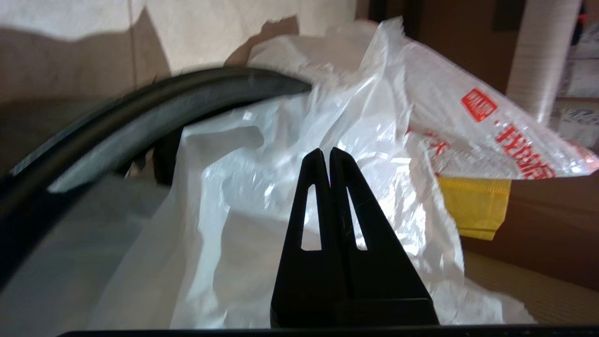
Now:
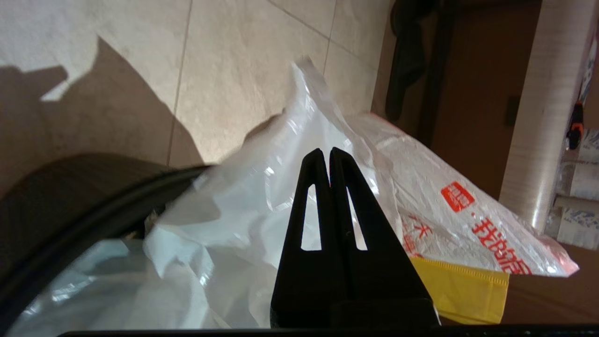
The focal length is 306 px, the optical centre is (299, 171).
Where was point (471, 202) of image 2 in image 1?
[493, 109]
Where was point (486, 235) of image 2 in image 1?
[511, 142]
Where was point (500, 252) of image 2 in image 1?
[524, 159]
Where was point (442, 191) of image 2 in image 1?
[463, 100]
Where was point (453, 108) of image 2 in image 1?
[437, 17]
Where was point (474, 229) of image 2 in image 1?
[498, 138]
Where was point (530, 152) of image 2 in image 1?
[538, 50]
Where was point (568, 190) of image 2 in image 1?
[566, 90]
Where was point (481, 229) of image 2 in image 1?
[505, 137]
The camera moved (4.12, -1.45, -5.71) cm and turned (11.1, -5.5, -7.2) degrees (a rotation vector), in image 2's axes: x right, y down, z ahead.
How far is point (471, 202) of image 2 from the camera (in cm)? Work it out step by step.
In image 1: (493, 109)
Lens distortion: small
Without the rotation = (493, 109) rotated by (-11.1, 5.5, 7.2) degrees = (537, 195)
Parallax in x = 537 − 471 = 66 px
Pixels from centre = 537 − 299 = 238 px
Depth = (focal length × move right − pixels from centre × move ahead) ÷ parallax = (306 × 4.12 − 238 × (-5.71)) ÷ 66 = (1260.72 − (-1358.98)) ÷ 66 = 2619.7 ÷ 66 = 39.7 cm
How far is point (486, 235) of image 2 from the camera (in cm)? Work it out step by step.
In image 1: (511, 142)
Lens distortion: small
Without the rotation = (511, 142) rotated by (-11.1, 5.5, 7.2) degrees = (558, 233)
Parallax in x = 558 − 486 = 72 px
Pixels from centre = 558 − 299 = 259 px
Depth = (focal length × move right − pixels from centre × move ahead) ÷ parallax = (306 × 4.12 − 259 × (-5.71)) ÷ 72 = (1260.72 − (-1478.89)) ÷ 72 = 2739.61 ÷ 72 = 38.1 cm
